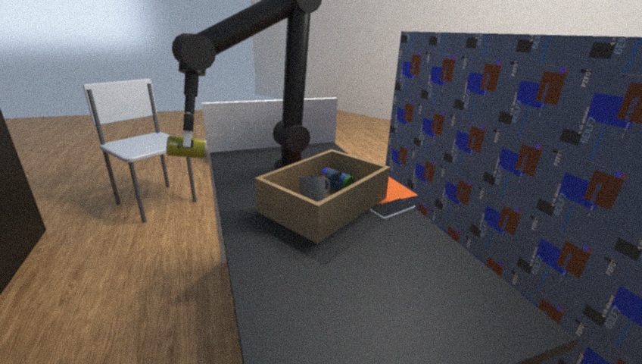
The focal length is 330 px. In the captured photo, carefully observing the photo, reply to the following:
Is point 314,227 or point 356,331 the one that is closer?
point 356,331

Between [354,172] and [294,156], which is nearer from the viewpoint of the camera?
[354,172]

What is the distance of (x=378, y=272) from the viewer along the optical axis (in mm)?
816

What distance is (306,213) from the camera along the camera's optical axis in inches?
35.71

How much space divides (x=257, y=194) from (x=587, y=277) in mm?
1009

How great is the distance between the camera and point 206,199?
2505mm

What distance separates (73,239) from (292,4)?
1924 millimetres

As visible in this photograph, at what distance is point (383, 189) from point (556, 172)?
0.53 metres

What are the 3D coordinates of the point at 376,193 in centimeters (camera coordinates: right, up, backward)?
(18.9, -4.0, -111.3)

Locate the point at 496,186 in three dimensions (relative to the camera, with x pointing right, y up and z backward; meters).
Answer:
(0.654, -0.016, -1.224)

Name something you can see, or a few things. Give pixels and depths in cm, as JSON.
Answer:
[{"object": "mug", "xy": [313, 187], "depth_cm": 102.3}, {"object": "jar", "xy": [337, 181], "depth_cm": 116.7}, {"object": "can", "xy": [185, 151], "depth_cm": 107.6}, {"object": "phone", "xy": [392, 208], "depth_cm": 109.6}]

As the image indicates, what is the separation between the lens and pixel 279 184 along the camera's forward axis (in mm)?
1093

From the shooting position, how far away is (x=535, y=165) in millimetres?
1067

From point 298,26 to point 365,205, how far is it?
0.66 m

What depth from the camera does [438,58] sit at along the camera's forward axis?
1.43 m

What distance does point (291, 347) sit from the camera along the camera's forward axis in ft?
2.02

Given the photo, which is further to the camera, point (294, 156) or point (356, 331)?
point (294, 156)

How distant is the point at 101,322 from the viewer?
144.9 cm
